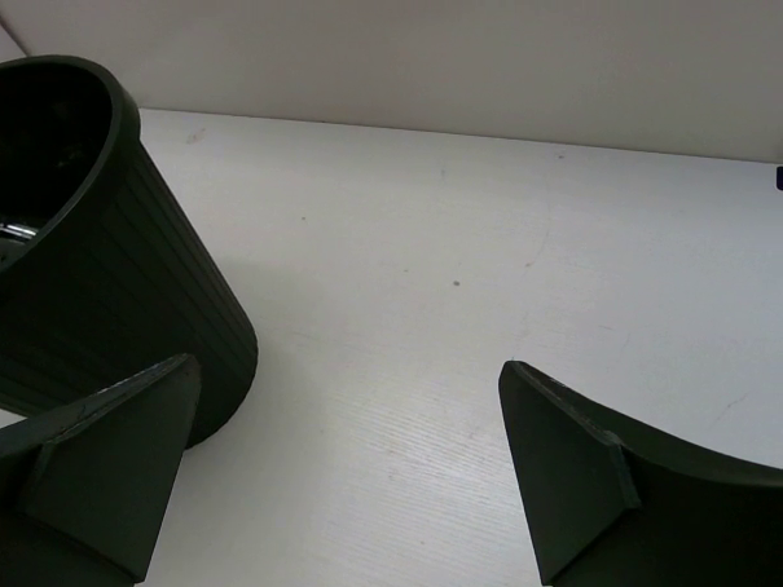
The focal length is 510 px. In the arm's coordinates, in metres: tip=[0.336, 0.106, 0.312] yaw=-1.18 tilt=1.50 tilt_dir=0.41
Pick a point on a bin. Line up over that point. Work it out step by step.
Bin: pixel (123, 259)
Spot straight below the gripper: (442, 555)
Offset right in the image ≈ -0.157 m
Offset up in the image ≈ 0.128 m
Image right, in the arm's axes = (cos(yaw), sin(yaw)) = (cos(-1.18), sin(-1.18)) = (0.381, -0.925)
Image up, in the arm's axes = (-sin(yaw), cos(yaw)) = (0.925, 0.381)
Move = offset right · image right + offset up · image up = -0.157 · (0.381, -0.925) + 0.128 · (0.925, 0.381) = (0.059, 0.194) m
Goal = tip + move = (0.336, 0.106) + (0.059, 0.194) = (0.395, 0.300) m
Distance to move = √(0.059² + 0.194²) = 0.203 m
Lined up already (within 0.02 m)? 0.203 ≥ 0.02, so no
